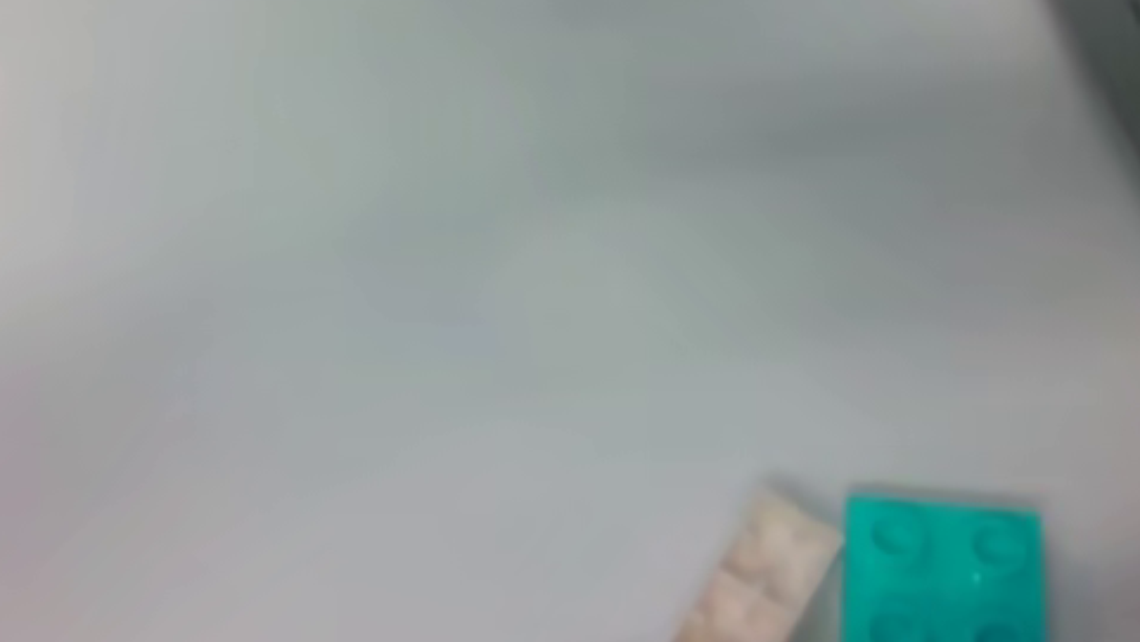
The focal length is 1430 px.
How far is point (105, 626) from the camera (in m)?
0.26
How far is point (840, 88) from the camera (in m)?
0.30
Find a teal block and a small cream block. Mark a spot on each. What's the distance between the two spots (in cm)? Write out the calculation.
Teal block: at (946, 591), depth ≈ 23.3 cm
Small cream block: at (735, 636), depth ≈ 23.6 cm
Difference in the image plane ≈ 3.4 cm
Depth difference = 23.6 - 23.3 = 0.3 cm
Distance = √(difference in the image plane² + depth difference²) = √(3.4² + 0.3²) = 3.4 cm
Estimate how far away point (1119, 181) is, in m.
0.28
